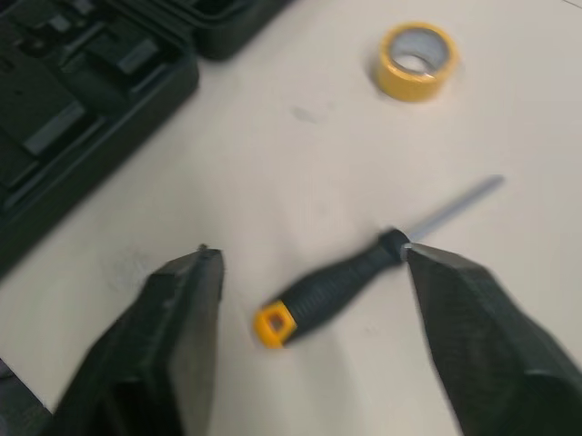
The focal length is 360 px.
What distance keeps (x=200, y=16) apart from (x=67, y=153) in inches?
4.35

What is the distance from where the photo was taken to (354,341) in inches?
6.71

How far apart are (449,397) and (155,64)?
224mm

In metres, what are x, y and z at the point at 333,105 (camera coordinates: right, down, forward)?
(0.026, -0.072, 0.223)

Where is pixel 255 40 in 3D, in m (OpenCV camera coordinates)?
(-0.025, -0.123, 0.242)

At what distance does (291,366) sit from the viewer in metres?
0.17

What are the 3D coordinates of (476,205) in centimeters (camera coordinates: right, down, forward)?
(10.1, -0.8, 19.3)

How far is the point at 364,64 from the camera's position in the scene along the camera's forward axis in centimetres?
23.5

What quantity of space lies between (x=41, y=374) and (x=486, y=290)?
20.2 cm

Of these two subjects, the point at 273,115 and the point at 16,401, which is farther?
the point at 273,115

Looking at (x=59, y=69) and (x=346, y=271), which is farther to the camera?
(x=59, y=69)

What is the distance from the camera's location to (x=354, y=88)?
22.8 centimetres

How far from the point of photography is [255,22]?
0.22 metres

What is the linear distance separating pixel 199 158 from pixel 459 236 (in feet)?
0.50

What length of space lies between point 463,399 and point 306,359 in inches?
4.22

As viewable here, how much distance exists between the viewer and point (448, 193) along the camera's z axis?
19.7 cm

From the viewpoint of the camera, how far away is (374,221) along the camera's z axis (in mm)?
192

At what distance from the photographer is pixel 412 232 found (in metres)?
0.19

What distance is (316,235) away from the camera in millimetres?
191

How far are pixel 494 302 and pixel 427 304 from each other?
2.3 cm

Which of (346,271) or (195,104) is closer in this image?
(346,271)
